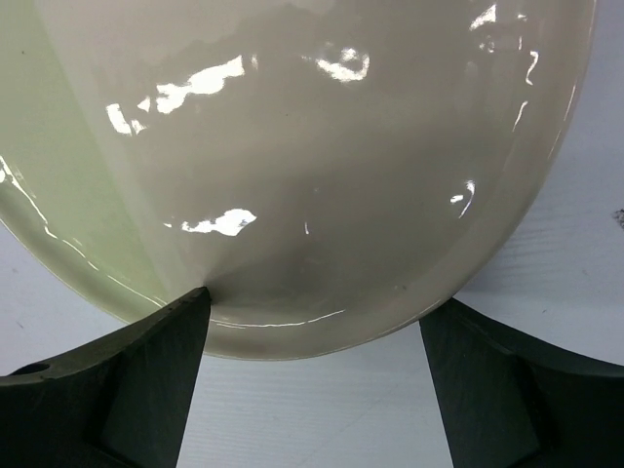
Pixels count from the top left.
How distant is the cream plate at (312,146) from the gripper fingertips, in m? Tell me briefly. Measured at the fingertips, my distance to the cream plate at (312,146) is 0.057m.
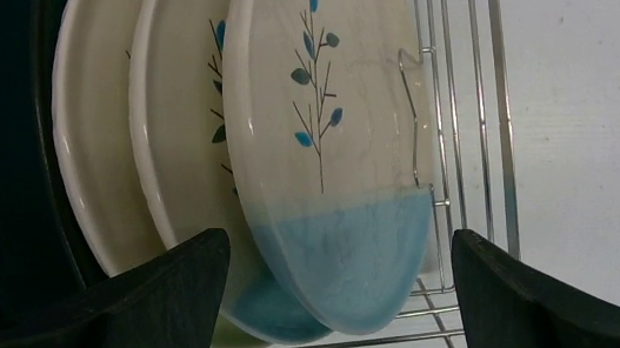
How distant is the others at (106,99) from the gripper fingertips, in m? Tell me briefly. Measured at the fingertips, my distance to the others at (106,99) is 0.091m.
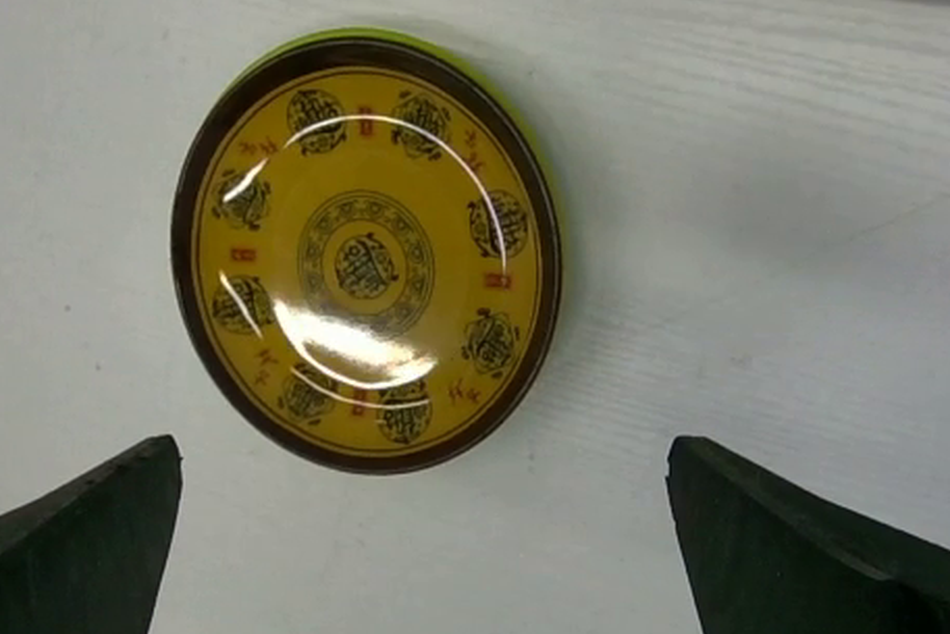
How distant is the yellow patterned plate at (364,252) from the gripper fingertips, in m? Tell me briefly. Measured at the fingertips, my distance to the yellow patterned plate at (364,252) is 0.153m.
